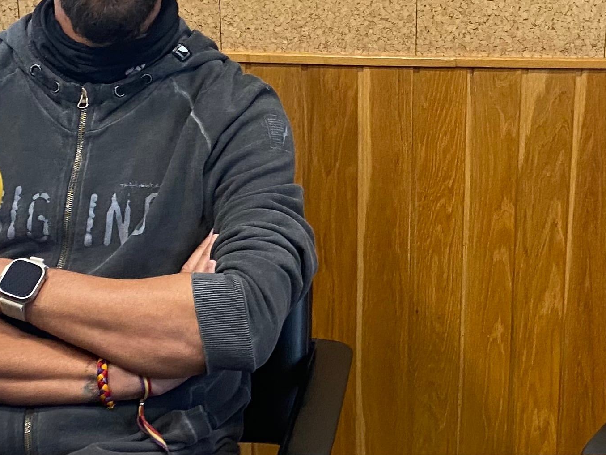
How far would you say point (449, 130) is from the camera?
7.77 feet

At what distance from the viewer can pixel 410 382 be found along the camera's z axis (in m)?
2.53

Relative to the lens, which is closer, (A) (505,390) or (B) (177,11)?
(B) (177,11)

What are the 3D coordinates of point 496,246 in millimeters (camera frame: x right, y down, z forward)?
(403, 39, 2430)

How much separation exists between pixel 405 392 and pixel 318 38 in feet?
2.53

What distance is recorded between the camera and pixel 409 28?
234 cm

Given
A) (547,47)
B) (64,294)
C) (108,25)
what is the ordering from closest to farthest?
(64,294)
(108,25)
(547,47)

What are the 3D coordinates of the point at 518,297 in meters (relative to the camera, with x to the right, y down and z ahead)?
(0.46, 0.15, 2.45)

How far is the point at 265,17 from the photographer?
2353 mm

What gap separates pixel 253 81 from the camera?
6.27 ft

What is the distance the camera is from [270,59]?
235 cm

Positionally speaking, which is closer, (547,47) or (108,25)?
(108,25)

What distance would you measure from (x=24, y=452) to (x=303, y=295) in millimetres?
436

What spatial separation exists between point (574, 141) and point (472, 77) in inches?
9.7

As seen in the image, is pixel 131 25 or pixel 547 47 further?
pixel 547 47

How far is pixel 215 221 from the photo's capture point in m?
1.80

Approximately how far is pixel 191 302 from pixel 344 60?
0.89 meters

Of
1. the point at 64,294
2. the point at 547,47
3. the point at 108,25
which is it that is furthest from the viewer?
the point at 547,47

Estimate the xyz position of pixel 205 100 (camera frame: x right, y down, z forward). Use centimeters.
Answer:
(-15, -19, 187)

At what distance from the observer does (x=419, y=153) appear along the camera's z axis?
2.38 metres

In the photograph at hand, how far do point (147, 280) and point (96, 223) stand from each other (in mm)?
243

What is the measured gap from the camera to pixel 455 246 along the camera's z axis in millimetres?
2437

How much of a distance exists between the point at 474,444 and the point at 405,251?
0.47 meters
